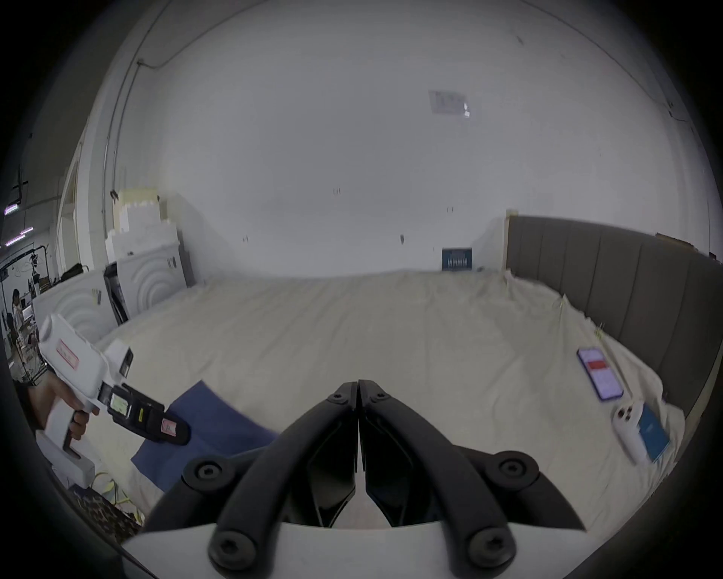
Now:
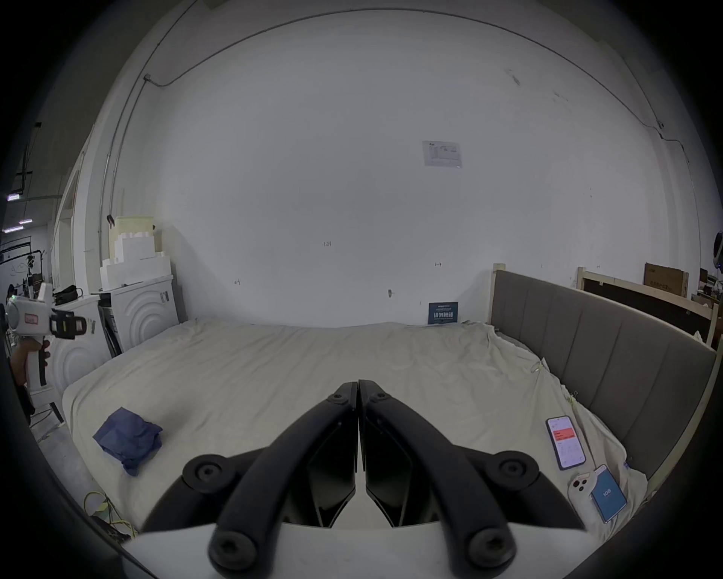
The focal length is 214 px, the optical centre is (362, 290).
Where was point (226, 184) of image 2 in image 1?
[230, 144]
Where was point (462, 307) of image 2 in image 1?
[476, 254]
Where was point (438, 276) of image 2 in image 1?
[451, 221]
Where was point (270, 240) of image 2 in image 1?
[277, 193]
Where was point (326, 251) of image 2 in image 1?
[335, 199]
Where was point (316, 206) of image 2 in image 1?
[323, 155]
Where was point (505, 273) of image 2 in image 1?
[519, 218]
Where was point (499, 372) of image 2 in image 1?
[521, 307]
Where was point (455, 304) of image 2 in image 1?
[469, 251]
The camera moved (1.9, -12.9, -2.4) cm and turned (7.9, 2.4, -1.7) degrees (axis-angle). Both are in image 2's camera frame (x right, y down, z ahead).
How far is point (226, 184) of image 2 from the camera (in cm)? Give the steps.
Match in image 1: (230, 144)
Lens distortion: too large to triangulate
Depth by eye: about 113.3 cm
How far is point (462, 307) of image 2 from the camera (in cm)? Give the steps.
Match in image 1: (476, 254)
Lens distortion: too large to triangulate
Depth by eye: about 115.2 cm
